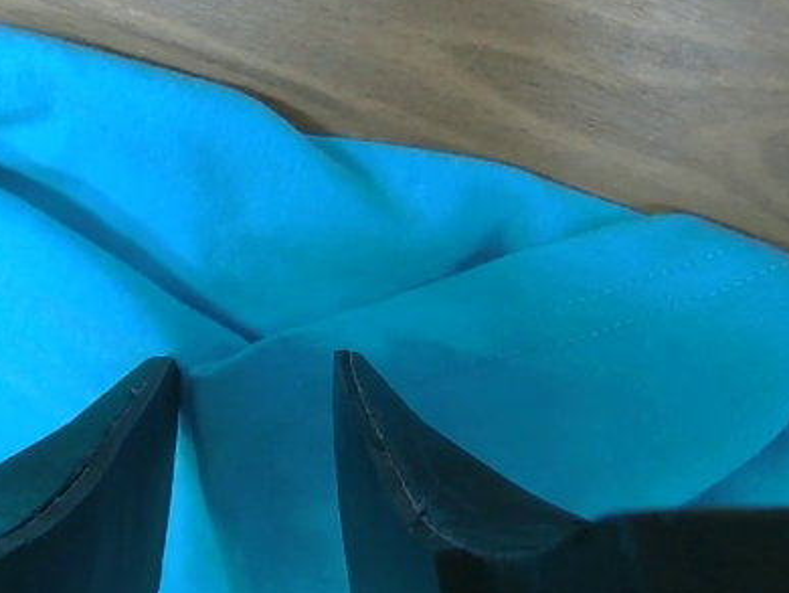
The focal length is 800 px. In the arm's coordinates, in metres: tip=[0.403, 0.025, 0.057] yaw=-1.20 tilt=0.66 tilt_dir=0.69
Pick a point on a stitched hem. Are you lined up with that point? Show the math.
Stitched hem: pixel (680, 284)
Spot straight below the gripper: (272, 347)
Error right in the image ≈ 0.076 m
Error up in the image ≈ 0.016 m
Image right, in the arm's axes = (cos(yaw), sin(yaw)) = (cos(-1.20), sin(-1.20)) = (0.362, -0.932)
Image up, in the arm's axes = (-sin(yaw), cos(yaw)) = (0.932, 0.362)
Move = error right · image right + error up · image up = 0.076 · (0.362, -0.932) + 0.016 · (0.932, 0.362) = (0.042, -0.065) m
Target = tip + move = (0.403, 0.025) + (0.042, -0.065) = (0.445, -0.040) m
Distance to move = √(0.042² + (-0.065)²) = 0.077 m
Lined up (within 0.02 m)? 0.077 ≥ 0.02, so no
